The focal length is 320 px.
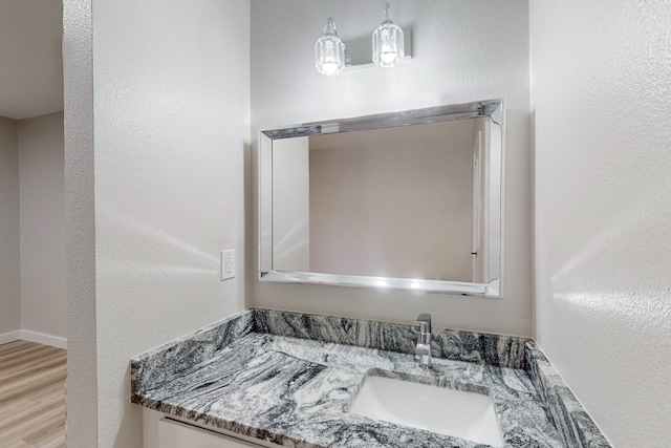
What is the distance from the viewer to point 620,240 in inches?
19.7

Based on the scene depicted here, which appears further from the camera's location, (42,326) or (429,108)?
(42,326)

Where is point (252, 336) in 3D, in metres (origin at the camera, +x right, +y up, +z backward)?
(-0.35, -0.47, -1.33)

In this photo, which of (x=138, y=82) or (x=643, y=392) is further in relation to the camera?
(x=138, y=82)

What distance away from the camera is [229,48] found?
49.8 inches

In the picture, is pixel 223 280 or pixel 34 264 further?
pixel 34 264

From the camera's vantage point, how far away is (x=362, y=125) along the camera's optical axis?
122 centimetres

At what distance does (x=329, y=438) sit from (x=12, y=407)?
287 cm

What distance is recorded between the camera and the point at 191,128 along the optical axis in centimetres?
108

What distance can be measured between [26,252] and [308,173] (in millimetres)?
3921

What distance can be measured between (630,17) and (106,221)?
1.12 metres

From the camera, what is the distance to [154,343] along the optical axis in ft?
3.08

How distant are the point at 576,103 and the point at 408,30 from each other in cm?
71

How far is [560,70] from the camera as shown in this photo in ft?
2.50

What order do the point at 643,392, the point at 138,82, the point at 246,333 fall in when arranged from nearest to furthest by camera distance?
the point at 643,392 < the point at 138,82 < the point at 246,333

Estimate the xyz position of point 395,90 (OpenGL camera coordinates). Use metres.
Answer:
(0.22, 0.50, -1.18)

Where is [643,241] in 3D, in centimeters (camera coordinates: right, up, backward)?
(43, -2, -44)

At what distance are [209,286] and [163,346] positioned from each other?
255mm

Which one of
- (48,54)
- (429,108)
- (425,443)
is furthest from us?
(48,54)

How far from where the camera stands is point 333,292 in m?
1.27

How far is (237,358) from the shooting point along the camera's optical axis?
1.12 meters

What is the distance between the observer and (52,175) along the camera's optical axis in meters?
3.28

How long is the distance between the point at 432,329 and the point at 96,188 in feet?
3.58
